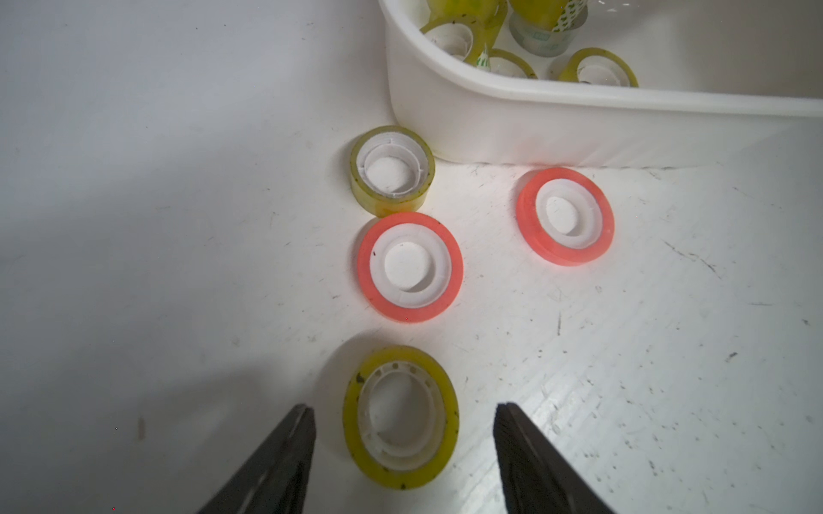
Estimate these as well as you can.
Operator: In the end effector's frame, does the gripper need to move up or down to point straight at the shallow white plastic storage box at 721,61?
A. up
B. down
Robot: A. up
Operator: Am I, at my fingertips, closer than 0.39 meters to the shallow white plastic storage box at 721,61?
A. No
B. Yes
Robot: B. Yes
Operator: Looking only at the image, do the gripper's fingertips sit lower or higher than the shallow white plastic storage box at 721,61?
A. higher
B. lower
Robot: B. lower
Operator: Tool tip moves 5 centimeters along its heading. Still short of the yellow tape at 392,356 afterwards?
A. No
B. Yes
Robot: A. No
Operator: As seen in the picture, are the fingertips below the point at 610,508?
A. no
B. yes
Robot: A. no
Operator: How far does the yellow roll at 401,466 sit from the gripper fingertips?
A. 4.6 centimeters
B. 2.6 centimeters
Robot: B. 2.6 centimeters
